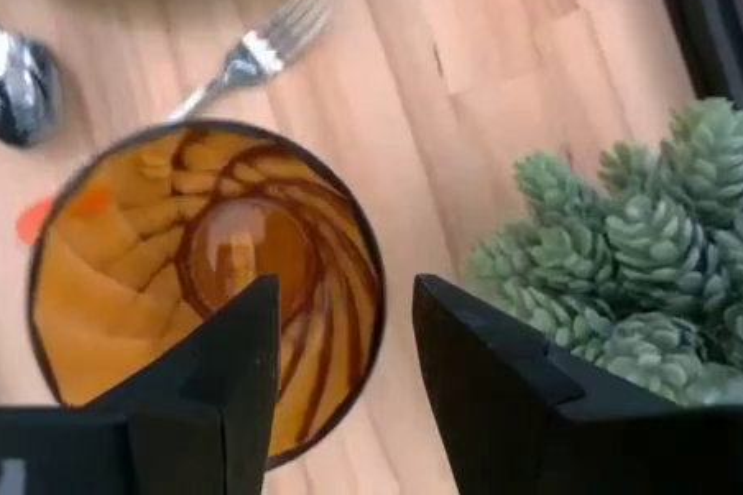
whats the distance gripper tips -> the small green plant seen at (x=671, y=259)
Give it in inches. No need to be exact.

Approximately 3 inches.

